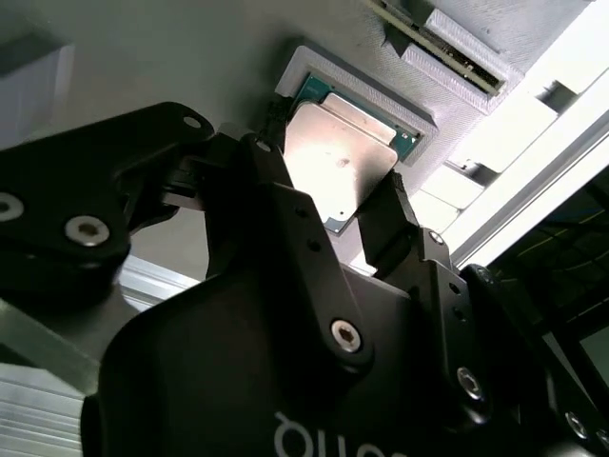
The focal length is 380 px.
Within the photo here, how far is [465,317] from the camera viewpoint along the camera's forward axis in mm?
95

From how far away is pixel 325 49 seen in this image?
0.128m

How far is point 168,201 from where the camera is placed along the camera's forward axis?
0.361ft

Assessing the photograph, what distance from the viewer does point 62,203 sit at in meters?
0.068

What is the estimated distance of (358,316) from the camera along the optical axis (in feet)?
0.246

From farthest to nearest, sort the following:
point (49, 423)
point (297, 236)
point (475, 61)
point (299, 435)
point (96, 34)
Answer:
point (49, 423) > point (96, 34) > point (475, 61) > point (297, 236) > point (299, 435)

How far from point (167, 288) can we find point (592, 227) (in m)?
1.319

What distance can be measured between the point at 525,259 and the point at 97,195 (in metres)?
1.462

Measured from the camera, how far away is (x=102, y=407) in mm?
55

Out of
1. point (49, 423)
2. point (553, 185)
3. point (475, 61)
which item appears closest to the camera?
point (475, 61)

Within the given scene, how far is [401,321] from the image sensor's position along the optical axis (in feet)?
0.300

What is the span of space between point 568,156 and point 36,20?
20.9 cm

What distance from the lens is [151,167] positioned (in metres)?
0.093

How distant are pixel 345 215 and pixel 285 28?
0.073 m

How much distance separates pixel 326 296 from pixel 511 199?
0.139 metres

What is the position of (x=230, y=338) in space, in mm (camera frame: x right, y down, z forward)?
(-13, 20, 68)

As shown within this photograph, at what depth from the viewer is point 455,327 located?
8.9 centimetres

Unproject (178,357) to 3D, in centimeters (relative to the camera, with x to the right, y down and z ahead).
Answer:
(-2.0, 2.1, 6.1)

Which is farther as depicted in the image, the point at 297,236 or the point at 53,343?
the point at 297,236

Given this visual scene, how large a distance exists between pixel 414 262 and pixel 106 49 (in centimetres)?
12.7

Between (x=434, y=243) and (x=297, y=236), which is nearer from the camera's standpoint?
(x=297, y=236)

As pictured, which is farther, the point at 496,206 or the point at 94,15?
the point at 496,206

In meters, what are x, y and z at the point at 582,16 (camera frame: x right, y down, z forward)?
(0.094, -0.071, 0.125)
